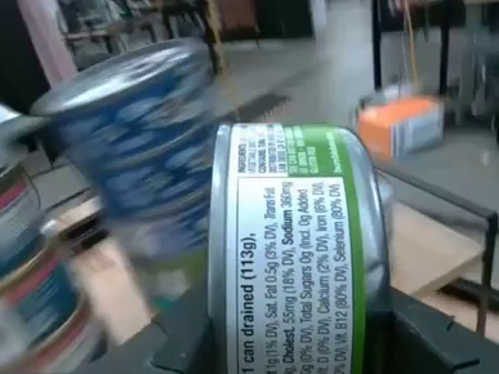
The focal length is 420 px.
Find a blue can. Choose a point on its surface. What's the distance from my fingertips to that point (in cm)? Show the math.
Where the fingertips would meet: pixel (291, 288), depth ≈ 10.9 cm
Blue can: pixel (130, 111), depth ≈ 19.3 cm
Forward = object depth - fingertip depth = 19.3 - 10.9 = 8.4 cm
Right of the fingertips ≈ -6.5 cm
Down from the fingertips ≈ -6.7 cm
Straight-line distance = √(forward² + right² + down²) = √(8.4² + (-6.5)² + (-6.7)²) = 12.6 cm
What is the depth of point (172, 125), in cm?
20.3
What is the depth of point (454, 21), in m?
2.70
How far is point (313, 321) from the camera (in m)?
0.08
